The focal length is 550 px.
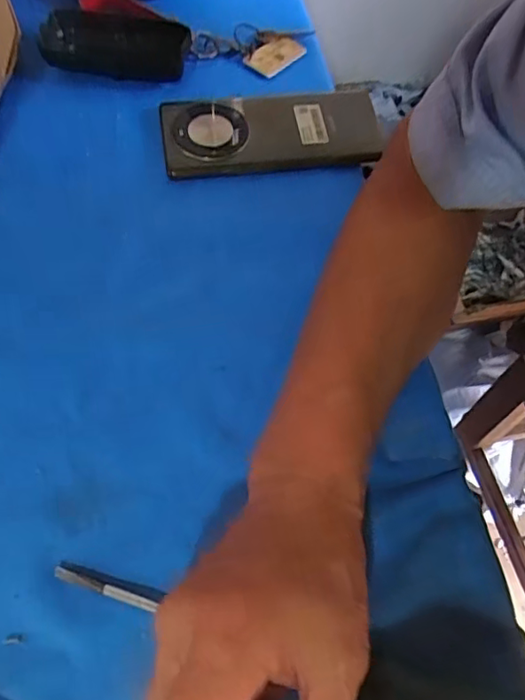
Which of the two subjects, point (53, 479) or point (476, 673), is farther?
point (53, 479)

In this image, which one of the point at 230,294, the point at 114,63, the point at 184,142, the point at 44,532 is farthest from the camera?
the point at 114,63

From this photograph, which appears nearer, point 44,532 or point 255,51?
point 44,532

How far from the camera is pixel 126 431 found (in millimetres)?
323

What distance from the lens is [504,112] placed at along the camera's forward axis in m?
0.280

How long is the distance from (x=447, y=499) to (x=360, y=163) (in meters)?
0.247

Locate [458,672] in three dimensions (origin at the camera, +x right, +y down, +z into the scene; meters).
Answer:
(0.092, 0.152, 0.252)

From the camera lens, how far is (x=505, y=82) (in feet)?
0.895

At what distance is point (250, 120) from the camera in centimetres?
42.3

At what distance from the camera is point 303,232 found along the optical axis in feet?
1.227

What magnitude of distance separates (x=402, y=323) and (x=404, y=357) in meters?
0.018

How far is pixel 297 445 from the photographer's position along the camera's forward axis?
0.267 meters

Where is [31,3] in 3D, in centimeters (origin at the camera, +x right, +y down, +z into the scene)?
(-18.7, -28.0, 47.0)

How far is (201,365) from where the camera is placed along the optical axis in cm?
34.0

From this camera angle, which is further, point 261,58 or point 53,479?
point 261,58

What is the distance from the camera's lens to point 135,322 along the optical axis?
353 mm

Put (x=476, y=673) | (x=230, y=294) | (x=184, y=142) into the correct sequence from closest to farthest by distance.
(x=476, y=673) → (x=230, y=294) → (x=184, y=142)

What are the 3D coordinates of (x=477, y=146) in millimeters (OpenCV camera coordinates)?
(113, -106, 293)

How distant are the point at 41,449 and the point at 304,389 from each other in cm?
15.2

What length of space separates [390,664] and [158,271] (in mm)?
262

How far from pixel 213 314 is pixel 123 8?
285 mm

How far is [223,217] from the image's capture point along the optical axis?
38.4 cm

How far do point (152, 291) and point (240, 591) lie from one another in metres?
0.215
